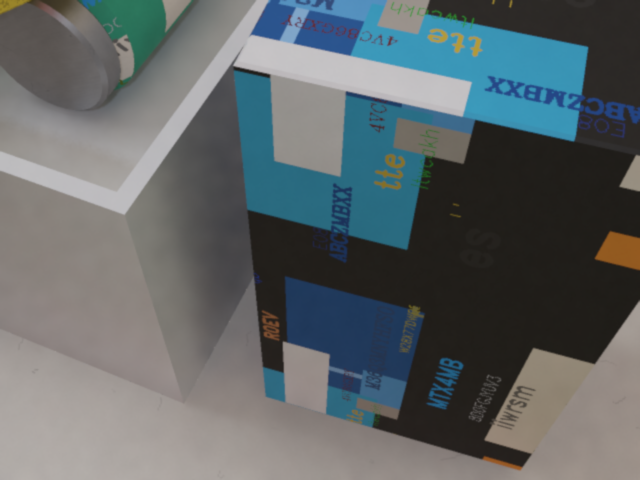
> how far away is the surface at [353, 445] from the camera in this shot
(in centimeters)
Maybe 28 cm.
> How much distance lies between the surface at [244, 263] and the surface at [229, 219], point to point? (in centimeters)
Close to 4 cm.
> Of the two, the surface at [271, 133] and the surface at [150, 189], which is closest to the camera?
The closer one is the surface at [271, 133].
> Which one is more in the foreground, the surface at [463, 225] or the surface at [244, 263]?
The surface at [463, 225] sits closer.
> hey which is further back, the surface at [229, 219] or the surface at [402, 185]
My answer is the surface at [229, 219].
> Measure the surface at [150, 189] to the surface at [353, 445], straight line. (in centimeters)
Best guess: 13 cm.
